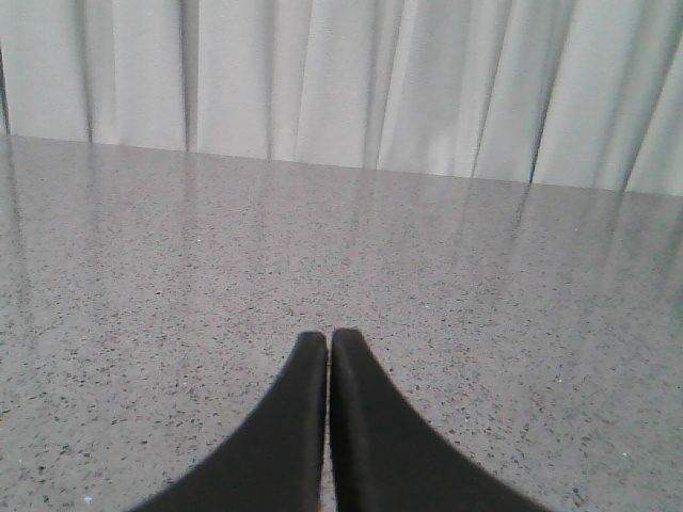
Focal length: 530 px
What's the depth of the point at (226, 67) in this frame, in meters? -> 0.70 m
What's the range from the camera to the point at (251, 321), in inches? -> 14 in
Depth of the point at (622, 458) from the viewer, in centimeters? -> 27 cm
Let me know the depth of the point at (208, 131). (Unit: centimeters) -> 74 cm
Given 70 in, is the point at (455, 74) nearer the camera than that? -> yes
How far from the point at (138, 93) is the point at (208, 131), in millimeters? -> 102 mm
